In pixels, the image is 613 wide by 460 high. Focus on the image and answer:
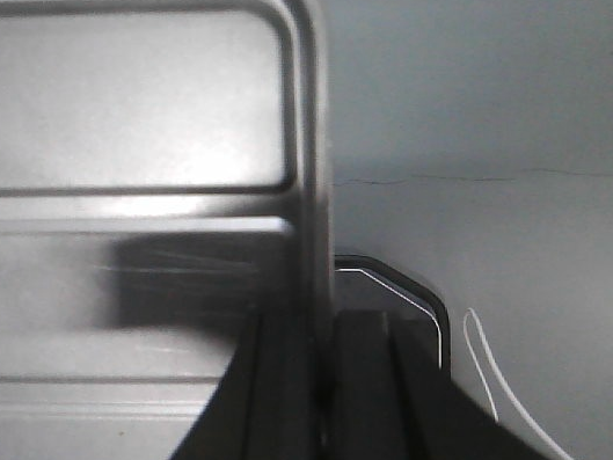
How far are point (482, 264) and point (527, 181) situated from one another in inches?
6.39

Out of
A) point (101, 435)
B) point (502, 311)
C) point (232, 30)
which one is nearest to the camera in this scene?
point (232, 30)

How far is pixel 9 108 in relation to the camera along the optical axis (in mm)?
131

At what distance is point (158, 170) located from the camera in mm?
132

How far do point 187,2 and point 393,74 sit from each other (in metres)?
0.867

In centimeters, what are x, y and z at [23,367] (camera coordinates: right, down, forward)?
(-6.9, 3.4, 14.6)

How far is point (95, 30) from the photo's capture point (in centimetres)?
12.5

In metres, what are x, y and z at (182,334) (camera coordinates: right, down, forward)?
(-0.029, 0.025, 0.139)

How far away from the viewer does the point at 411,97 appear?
37.42 inches

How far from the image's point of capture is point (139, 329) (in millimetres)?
139

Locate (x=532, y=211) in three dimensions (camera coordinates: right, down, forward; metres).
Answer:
(0.387, -0.032, 0.979)

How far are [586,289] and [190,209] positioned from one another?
1.000 m

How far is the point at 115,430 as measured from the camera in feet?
0.499

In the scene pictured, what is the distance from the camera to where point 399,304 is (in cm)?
87.3

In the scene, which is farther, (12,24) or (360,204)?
(360,204)

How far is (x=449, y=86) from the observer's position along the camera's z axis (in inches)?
37.22

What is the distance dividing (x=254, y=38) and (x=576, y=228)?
0.986 meters

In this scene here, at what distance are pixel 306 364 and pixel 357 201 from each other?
0.898m

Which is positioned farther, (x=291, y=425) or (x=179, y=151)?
(x=179, y=151)

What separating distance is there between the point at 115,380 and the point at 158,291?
27mm

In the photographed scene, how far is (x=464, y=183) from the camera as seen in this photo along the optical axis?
3.207 feet

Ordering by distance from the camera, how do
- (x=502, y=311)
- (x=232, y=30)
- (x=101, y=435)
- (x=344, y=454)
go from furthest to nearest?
(x=502, y=311) → (x=101, y=435) → (x=232, y=30) → (x=344, y=454)
